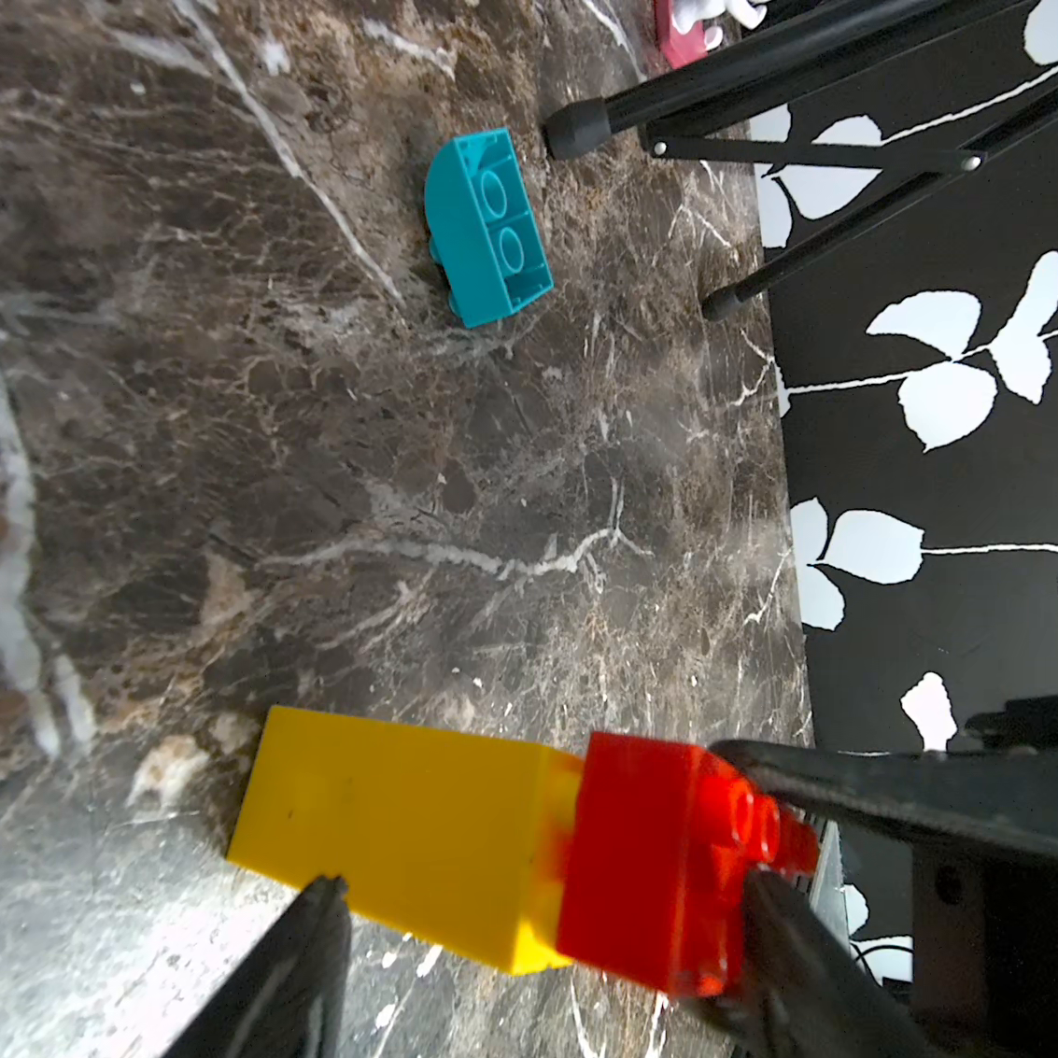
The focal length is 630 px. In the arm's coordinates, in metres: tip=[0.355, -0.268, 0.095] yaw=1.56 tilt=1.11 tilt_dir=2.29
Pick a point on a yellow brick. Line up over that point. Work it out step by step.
Yellow brick: pixel (428, 814)
Spot straight below the gripper: (475, 885)
Error right in the picture ≈ 0.002 m
Error up in the picture ≈ 0.008 m
Picture right, in the arm's axes = (cos(yaw), sin(yaw)) = (cos(1.56), sin(1.56)) = (0.011, 1.000)
Picture up, in the arm's axes = (-sin(yaw), cos(yaw)) = (-1.000, 0.011)
Move = error right * picture right + error up * picture up = 0.002 * (0.011, 1.000) + 0.008 * (-1.000, 0.011) = (-0.008, 0.002) m
Goal = tip + move = (0.355, -0.268) + (-0.008, 0.002) = (0.347, -0.266) m
Length of the move = sqrt((-0.008)^2 + 0.002^2) = 0.008 m
Lined up before the move (within 0.02 m)? 0.008 < 0.02, so yes
